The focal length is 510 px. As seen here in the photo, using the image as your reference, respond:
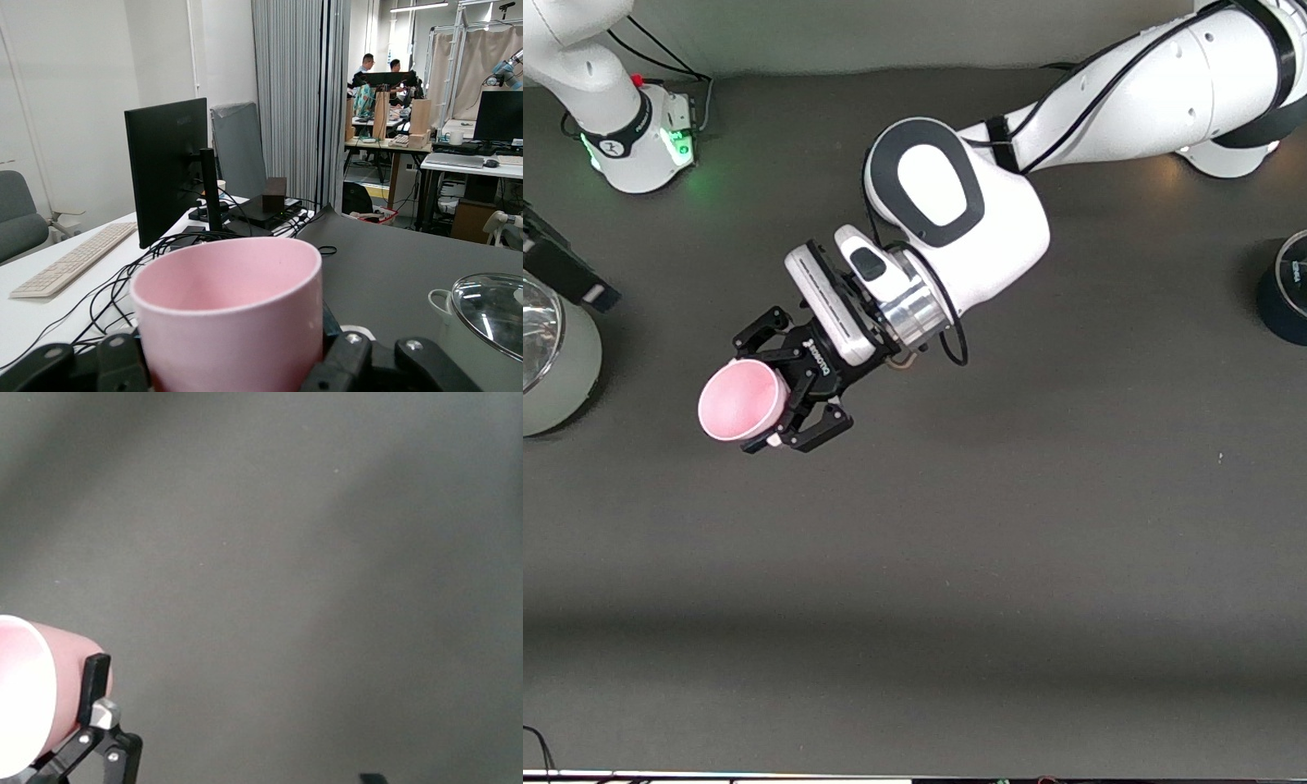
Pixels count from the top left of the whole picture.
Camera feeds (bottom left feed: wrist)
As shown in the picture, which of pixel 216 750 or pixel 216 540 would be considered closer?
pixel 216 540

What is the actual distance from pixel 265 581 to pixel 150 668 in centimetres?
20.6

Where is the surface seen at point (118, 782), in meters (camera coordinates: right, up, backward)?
(-0.083, -0.113, -0.286)

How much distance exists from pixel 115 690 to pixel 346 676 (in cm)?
32.5

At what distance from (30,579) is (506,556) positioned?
24.36 inches

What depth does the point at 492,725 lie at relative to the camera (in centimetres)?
66.3

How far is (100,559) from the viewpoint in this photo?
0.676 m

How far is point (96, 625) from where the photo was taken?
0.697 m

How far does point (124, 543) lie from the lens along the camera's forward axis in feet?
2.192

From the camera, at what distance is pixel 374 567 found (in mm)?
639

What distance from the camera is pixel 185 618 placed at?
680 millimetres

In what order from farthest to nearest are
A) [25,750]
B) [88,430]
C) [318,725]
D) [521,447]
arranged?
[318,725] → [88,430] → [521,447] → [25,750]

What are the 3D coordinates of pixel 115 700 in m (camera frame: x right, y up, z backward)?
(-0.213, -0.163, -0.716)

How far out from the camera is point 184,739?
0.717 meters

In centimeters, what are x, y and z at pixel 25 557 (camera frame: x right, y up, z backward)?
(-32.8, 4.2, -68.7)

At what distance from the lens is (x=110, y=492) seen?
2.152 ft

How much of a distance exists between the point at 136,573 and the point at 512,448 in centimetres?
47.7

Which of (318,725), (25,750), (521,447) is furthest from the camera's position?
(318,725)

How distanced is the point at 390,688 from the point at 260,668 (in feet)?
0.565

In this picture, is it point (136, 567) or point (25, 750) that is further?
point (136, 567)

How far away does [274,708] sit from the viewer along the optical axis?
69.1cm

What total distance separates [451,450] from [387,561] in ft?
0.476
